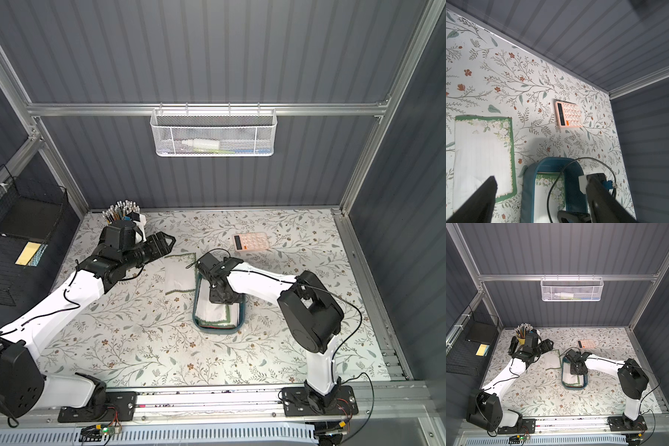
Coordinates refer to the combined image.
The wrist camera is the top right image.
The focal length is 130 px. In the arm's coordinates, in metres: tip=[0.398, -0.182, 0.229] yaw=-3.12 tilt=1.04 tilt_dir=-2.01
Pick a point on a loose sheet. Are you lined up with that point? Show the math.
Loose sheet: pixel (482, 154)
Going straight down, the gripper lands at: (477, 175)
Offset right in the picture ≈ 0.004 m
Offset up in the picture ≈ 0.036 m
Picture right, in the arm's axes = (cos(yaw), sin(yaw)) = (cos(-3.12), sin(-3.12)) = (-1.000, -0.022)
Picture up, in the arm's axes = (-sin(yaw), cos(yaw)) = (0.022, -1.000)
Move = offset right × picture right + offset up × picture up = 0.004 × (-1.000, -0.022) + 0.036 × (0.022, -1.000) = (-0.003, -0.036) m
New position = tip + move = (0.398, -0.182) + (-0.003, -0.036) = (0.395, -0.218) m
Distance to move = √((-0.003)² + (-0.036)²) = 0.036 m
Lined up (within 0.02 m)? 0.036 ≥ 0.02, so no
